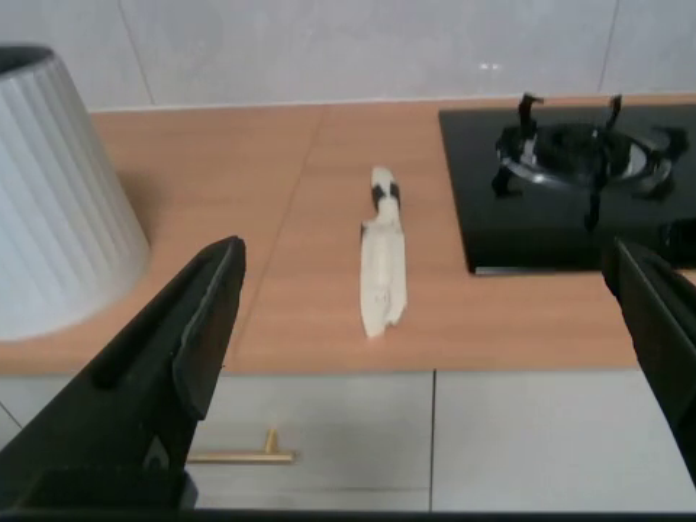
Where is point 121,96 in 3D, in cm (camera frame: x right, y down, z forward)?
(-40.8, -29.8, 88.7)

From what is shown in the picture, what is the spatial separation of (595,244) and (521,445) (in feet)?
0.734

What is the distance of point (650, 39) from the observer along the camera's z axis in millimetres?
739

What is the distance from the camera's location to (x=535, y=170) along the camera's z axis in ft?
1.757

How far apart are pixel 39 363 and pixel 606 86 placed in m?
0.896

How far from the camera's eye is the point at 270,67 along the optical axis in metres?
0.826

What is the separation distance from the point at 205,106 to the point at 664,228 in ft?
2.497

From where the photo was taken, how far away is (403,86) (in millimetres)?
822

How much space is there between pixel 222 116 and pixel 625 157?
588mm

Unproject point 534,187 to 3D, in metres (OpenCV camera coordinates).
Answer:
(0.207, -0.081, 0.508)

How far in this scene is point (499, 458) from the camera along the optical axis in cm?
50.2

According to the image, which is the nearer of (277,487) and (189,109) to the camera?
(277,487)

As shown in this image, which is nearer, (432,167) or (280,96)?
(432,167)

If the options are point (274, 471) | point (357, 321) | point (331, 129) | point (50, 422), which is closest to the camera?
point (50, 422)

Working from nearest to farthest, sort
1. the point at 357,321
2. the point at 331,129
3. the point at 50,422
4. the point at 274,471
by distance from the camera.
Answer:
the point at 50,422 → the point at 357,321 → the point at 274,471 → the point at 331,129

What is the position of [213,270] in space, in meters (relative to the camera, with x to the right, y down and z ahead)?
(-0.031, 0.002, 0.112)

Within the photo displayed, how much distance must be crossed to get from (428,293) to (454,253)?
0.195ft

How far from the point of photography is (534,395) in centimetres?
41.7

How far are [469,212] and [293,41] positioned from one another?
49.5 cm

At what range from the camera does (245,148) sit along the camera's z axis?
0.657 meters

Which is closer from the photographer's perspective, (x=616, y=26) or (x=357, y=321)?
(x=357, y=321)

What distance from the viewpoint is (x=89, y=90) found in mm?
884

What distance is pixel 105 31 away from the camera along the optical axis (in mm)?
817
